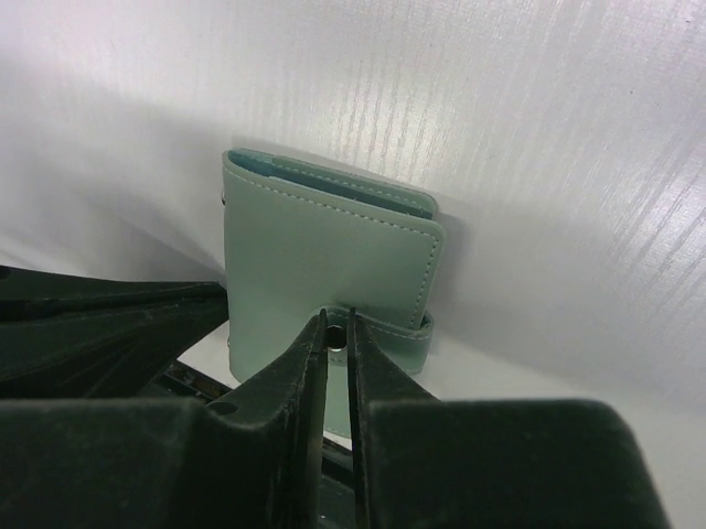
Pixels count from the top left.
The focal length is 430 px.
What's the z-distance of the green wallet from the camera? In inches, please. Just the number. 5.4
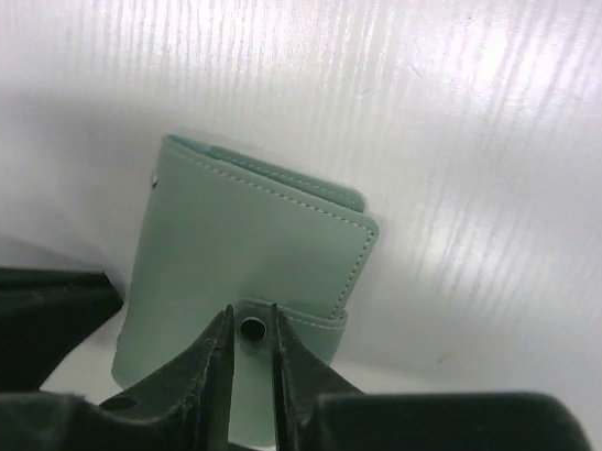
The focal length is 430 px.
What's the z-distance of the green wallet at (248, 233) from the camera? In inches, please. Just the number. 5.9
